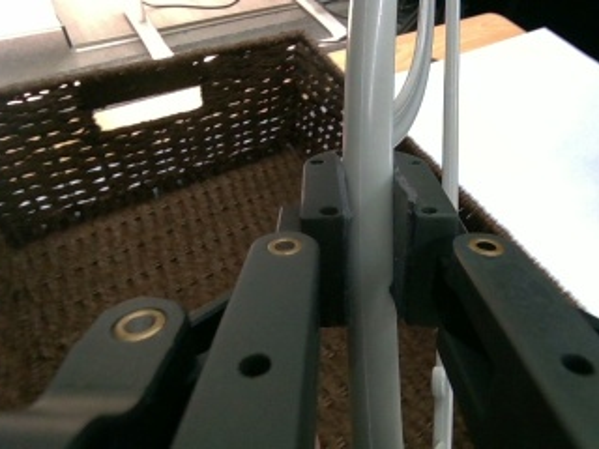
Please tell me the depth of the upright grey bar located at (371, 120) as seen from the camera.
1) 0.098 m 2) 0.020 m 3) 0.045 m
1) 0.098 m
Give the depth of point (34, 231) relative to the camera.
1) 0.155 m 2) 1.517 m 3) 0.709 m 4) 0.331 m
4) 0.331 m
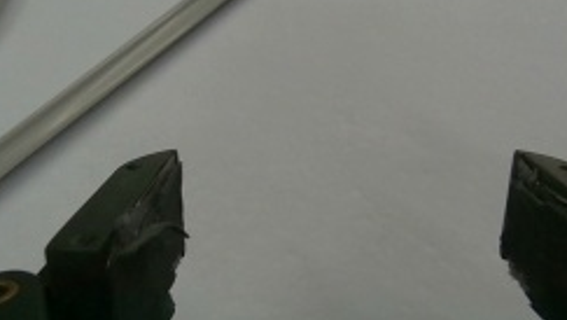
Please tell me the depth of point (362, 181) as seen from the camera.
1) 0.040 m 2) 0.172 m 3) 0.106 m 4) 0.065 m
2) 0.172 m
Give the depth of point (264, 85) relative to the camera.
1) 0.189 m 2) 0.098 m
1) 0.189 m
